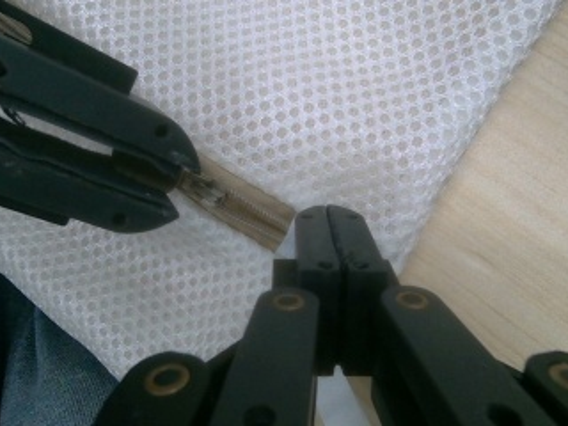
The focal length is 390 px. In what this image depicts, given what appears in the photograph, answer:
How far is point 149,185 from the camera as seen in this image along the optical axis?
8.8 centimetres

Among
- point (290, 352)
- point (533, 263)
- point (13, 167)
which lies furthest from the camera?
point (533, 263)

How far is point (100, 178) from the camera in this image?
7.8cm

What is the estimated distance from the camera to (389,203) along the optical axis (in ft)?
0.337

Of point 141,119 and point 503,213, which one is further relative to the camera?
point 503,213

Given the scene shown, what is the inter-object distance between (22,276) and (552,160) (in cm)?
16.0

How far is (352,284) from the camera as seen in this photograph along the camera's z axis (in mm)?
63

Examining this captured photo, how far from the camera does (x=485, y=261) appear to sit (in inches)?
4.12

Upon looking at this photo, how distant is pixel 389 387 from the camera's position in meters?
0.059

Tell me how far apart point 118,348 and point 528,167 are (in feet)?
0.420

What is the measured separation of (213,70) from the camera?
11.6 centimetres

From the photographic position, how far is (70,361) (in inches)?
7.08

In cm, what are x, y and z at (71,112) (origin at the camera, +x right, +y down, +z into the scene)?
(-3.8, -1.8, 7.0)

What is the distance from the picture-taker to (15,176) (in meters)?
0.068

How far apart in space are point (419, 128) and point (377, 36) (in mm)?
30

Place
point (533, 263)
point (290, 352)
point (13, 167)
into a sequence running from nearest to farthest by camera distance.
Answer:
point (290, 352), point (13, 167), point (533, 263)

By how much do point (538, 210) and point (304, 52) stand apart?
7.8 cm

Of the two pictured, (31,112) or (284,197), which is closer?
(31,112)

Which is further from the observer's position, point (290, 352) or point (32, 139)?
point (32, 139)

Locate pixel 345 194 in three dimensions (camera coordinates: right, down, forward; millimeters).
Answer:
(17, -5, 106)

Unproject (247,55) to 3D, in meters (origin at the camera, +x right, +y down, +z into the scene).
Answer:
(-0.011, -0.047, 0.115)

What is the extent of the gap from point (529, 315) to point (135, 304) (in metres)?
0.112

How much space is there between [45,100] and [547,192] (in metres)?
0.118
